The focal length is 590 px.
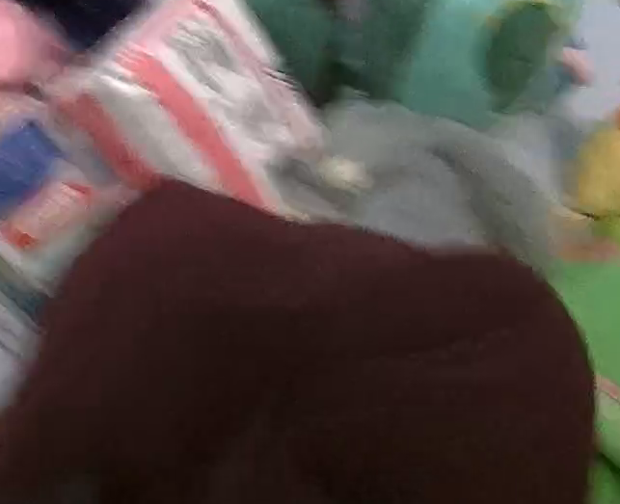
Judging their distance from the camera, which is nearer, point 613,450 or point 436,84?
point 613,450

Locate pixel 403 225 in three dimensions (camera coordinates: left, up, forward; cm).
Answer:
(-3.3, 1.0, 20.7)

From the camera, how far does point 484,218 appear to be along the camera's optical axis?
0.698 feet

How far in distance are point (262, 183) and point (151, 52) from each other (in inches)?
2.89

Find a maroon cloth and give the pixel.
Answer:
(290, 376)

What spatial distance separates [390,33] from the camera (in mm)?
271

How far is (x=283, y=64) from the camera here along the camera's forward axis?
32.2cm

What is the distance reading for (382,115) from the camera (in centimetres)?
26.1

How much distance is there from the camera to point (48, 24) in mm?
294

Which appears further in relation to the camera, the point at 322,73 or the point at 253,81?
the point at 322,73

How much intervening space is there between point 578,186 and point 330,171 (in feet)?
0.68

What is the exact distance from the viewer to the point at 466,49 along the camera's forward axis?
25.2 cm

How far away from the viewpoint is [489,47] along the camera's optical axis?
25.2 cm

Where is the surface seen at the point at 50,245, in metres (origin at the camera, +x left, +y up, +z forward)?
(0.107, 0.005, 0.231)

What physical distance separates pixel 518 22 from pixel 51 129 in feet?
0.69

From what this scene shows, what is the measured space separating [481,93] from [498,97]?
0.035 ft

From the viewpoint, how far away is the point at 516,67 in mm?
262

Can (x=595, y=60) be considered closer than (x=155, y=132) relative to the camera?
No
